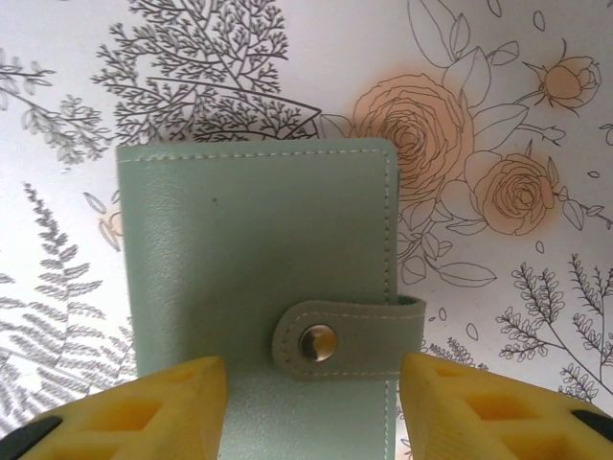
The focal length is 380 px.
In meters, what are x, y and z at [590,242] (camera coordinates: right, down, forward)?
(0.098, 0.005, 0.128)

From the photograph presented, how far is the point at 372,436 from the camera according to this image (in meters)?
0.110

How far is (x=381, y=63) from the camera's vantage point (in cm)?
11.2

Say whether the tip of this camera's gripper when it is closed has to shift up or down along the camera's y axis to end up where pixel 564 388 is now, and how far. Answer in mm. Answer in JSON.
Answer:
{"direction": "down", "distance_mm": 23}

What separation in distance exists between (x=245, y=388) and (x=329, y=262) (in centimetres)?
4.0

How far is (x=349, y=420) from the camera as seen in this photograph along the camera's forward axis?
0.107 metres

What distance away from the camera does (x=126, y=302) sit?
11.4 cm

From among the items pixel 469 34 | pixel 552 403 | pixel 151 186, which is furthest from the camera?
pixel 469 34

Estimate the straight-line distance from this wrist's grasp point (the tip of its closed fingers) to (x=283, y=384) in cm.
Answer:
1.2

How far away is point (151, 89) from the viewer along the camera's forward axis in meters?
0.106

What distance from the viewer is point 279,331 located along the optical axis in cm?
9.4

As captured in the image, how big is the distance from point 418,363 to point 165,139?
0.297 feet

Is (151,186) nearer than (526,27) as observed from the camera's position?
Yes

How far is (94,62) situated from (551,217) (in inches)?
5.90

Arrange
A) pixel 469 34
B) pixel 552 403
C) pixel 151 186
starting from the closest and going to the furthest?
pixel 552 403 < pixel 151 186 < pixel 469 34

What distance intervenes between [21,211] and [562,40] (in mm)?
172

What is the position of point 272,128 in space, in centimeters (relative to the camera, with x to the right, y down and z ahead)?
(-1.1, -3.0, 11.1)

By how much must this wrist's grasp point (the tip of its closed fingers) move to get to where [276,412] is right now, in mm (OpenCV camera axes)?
(-10, 14, 8)

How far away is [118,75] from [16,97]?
0.092 feet

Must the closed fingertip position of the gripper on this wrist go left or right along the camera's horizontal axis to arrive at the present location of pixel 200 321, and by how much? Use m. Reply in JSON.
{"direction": "left", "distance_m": 0.029}

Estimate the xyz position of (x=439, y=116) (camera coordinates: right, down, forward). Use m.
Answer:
(0.040, -0.035, 0.116)

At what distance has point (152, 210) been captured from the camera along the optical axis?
91 millimetres

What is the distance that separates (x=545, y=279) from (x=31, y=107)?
170 mm

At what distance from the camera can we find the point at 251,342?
3.83 inches

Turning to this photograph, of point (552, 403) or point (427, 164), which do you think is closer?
point (552, 403)

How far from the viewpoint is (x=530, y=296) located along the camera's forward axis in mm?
129

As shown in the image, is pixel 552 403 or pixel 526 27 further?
pixel 526 27
